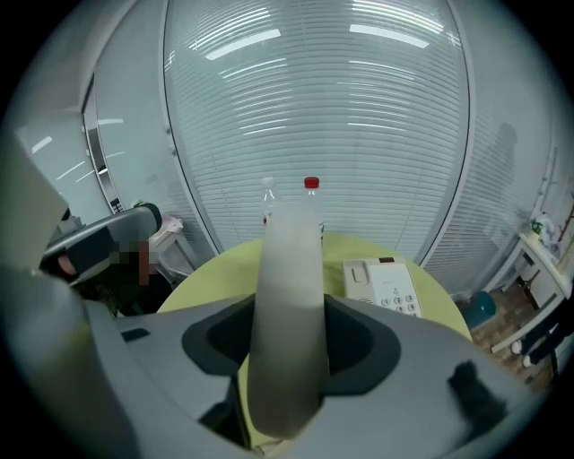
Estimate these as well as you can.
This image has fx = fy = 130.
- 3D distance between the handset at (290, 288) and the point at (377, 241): 0.563 meters
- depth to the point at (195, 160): 0.469 meters
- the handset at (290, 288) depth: 0.101 meters
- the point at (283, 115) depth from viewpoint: 0.337 meters
